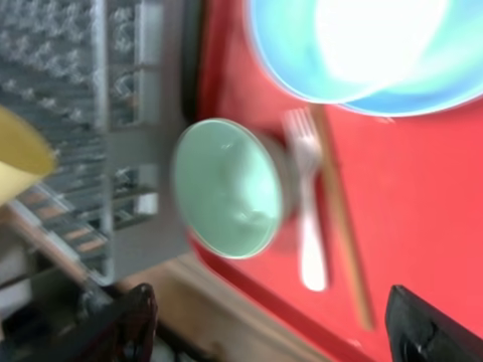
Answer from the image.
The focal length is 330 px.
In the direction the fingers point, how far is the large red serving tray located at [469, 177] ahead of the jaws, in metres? 0.119 metres
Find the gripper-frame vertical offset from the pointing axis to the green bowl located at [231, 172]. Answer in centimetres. Down by 5.6 centimetres
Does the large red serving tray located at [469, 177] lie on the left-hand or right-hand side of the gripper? Right
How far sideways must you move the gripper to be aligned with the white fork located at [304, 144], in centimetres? Right by 2.6 centimetres
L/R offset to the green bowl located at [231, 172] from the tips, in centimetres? Left by 4.0 centimetres
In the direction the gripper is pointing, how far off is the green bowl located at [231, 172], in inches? 8.8 inches
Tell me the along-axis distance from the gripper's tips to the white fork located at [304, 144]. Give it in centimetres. 18.3 centimetres
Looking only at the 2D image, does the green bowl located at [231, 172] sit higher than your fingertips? Yes
